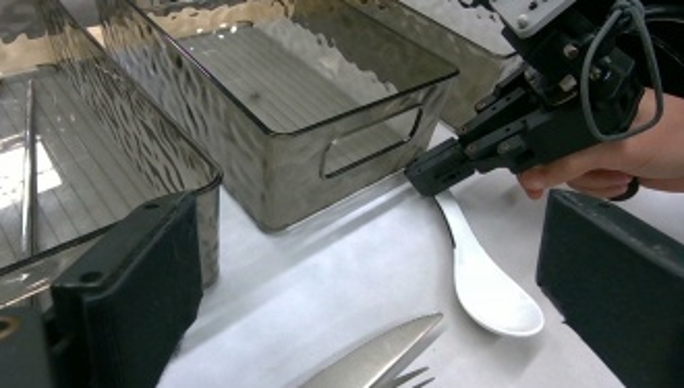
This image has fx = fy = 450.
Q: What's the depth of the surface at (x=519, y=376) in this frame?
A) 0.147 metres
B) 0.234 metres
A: B
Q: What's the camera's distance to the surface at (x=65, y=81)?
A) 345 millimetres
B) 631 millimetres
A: A
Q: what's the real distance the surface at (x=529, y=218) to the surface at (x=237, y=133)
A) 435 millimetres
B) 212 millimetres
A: B
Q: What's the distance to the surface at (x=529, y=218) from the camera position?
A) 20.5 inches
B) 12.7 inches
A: B
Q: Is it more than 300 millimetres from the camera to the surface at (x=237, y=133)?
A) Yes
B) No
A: B
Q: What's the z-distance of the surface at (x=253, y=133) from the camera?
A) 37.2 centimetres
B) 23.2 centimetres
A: B
